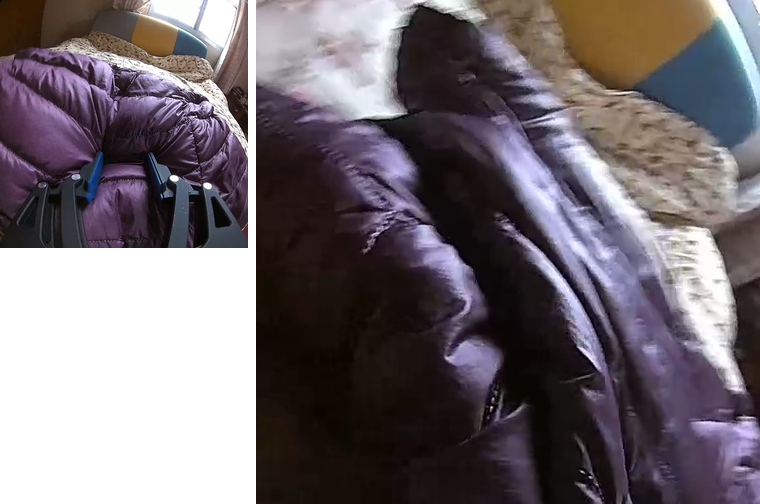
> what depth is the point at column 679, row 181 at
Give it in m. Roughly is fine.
1.29 metres
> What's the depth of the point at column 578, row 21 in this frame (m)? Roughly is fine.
1.04 metres
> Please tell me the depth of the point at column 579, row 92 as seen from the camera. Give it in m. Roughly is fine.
1.05 metres
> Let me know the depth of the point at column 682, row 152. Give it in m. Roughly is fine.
1.28 metres
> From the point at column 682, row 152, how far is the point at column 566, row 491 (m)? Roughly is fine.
1.30 metres
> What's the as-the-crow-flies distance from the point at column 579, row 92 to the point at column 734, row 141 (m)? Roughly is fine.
0.56 metres
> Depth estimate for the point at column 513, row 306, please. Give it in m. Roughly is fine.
0.11 metres
